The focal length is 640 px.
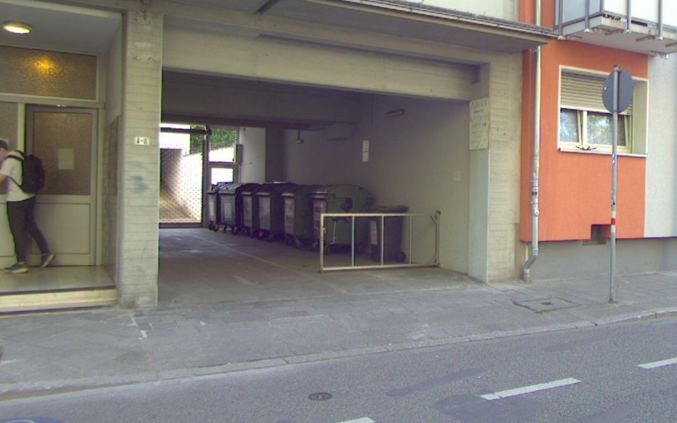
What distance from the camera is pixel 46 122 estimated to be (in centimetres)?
990

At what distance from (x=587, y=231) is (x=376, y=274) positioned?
410cm

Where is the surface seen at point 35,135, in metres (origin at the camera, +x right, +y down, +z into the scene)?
(-4.37, -1.07, 9.91)

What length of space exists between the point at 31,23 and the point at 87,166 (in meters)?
2.16

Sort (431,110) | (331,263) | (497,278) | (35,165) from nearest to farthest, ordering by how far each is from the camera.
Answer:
1. (35,165)
2. (497,278)
3. (331,263)
4. (431,110)

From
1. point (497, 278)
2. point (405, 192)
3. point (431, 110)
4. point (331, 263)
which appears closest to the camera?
point (497, 278)

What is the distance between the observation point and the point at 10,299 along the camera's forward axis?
7648mm

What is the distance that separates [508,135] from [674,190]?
12.9 feet

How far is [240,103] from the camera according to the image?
13.5 m

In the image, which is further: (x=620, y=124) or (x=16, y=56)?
(x=620, y=124)

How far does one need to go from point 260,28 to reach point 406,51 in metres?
2.36

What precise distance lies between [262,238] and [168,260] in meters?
4.53

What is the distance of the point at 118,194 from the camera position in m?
7.73

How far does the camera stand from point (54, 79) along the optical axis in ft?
31.9

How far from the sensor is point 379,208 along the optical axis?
36.3 ft

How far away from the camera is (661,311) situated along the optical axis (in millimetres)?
8099

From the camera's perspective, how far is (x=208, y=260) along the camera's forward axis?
11.6 meters

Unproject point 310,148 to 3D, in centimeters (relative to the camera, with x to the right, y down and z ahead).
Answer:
(-72, -163, 1722)

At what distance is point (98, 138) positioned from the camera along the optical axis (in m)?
9.88

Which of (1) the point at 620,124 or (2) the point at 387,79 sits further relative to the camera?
(1) the point at 620,124

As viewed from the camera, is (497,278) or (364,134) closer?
(497,278)

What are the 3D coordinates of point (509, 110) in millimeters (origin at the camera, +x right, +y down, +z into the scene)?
(2746, -1558, 9955)

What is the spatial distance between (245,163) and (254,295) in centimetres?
1301
